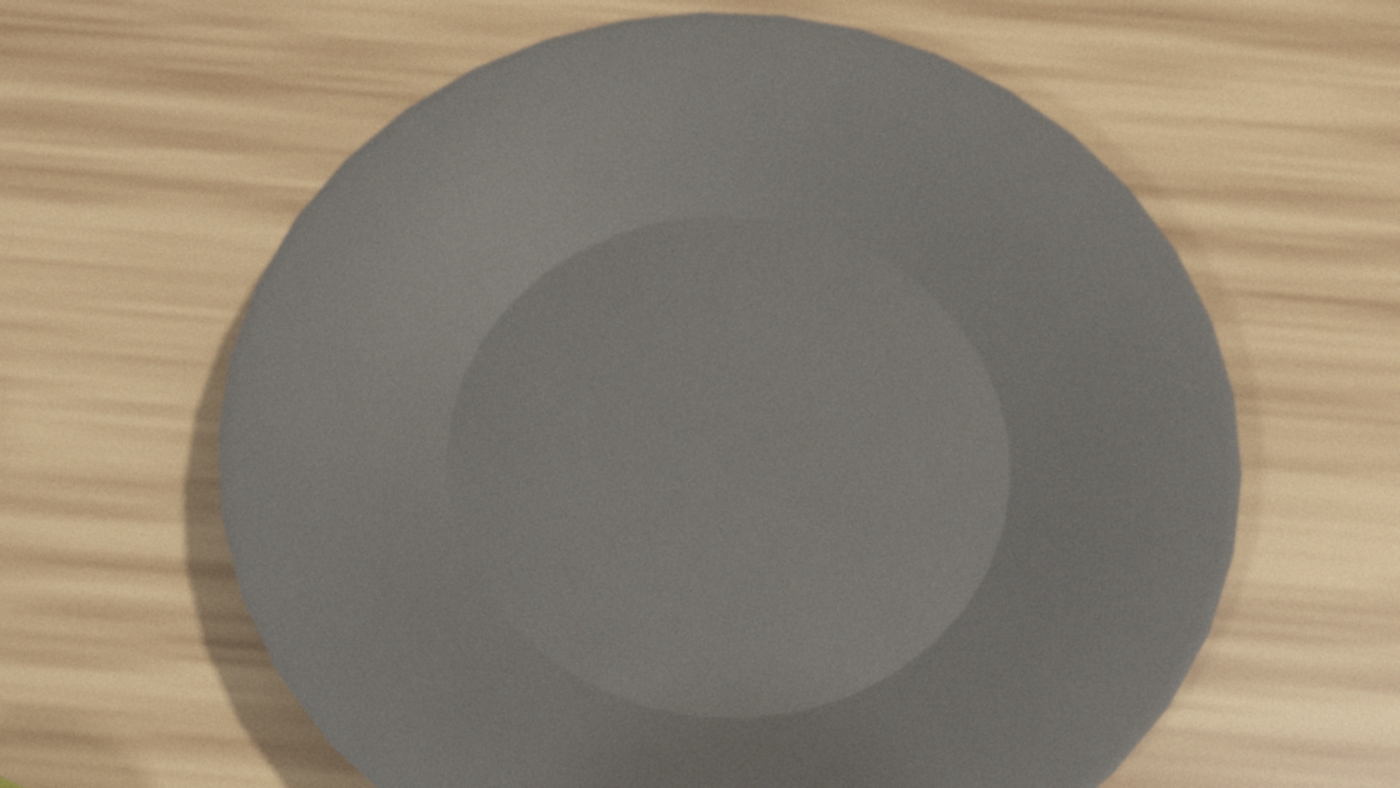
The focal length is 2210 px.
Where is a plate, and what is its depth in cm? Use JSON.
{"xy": [729, 429], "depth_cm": 46.2}
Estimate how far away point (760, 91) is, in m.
0.491
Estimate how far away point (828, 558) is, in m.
0.448
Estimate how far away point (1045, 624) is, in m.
0.436
